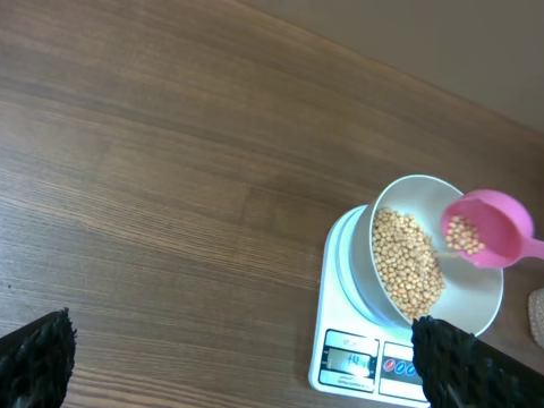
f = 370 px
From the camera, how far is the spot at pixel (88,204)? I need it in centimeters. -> I'd say 35.9cm.
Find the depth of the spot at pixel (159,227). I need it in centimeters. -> Close to 37.9cm.
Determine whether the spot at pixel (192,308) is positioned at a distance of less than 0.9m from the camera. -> yes
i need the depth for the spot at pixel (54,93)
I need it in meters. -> It's 0.383m away.
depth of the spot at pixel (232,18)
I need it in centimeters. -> The spot at pixel (232,18) sits about 51.2cm away.
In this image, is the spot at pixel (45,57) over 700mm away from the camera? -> no
